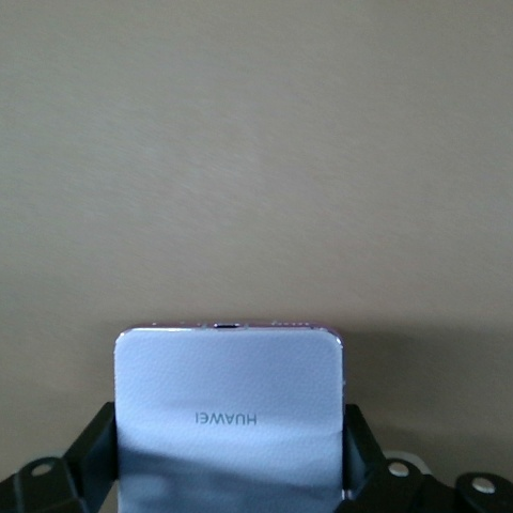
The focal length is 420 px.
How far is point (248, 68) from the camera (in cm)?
16.0
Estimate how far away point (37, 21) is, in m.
0.165
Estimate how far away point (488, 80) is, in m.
0.155
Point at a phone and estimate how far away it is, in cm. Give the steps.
Location: (231, 408)
Edge pixels: (115, 417), (342, 417)
Apparent size = 342 - 115 = 227 px
True size: about 7.1 cm
Depth = focal length * true size / apparent size = 420 * 7.1 / 227 = 13.1 cm
